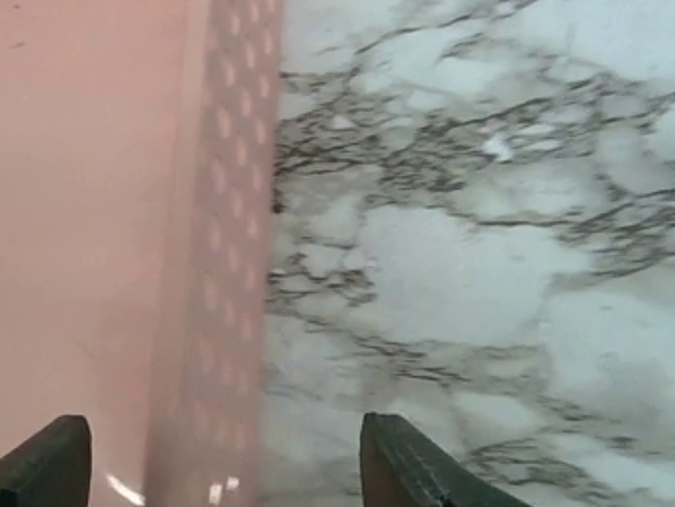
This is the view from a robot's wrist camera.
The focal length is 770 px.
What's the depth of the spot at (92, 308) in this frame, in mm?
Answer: Roughly 247 mm.
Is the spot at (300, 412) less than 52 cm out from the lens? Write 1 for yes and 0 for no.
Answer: 1
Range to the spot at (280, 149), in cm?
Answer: Roughly 25.2 cm.
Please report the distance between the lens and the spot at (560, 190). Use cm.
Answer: Roughly 22.8 cm.
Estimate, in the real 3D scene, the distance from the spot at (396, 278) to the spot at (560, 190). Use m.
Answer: Roughly 0.052 m.
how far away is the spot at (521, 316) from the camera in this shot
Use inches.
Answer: Roughly 8.6 in.
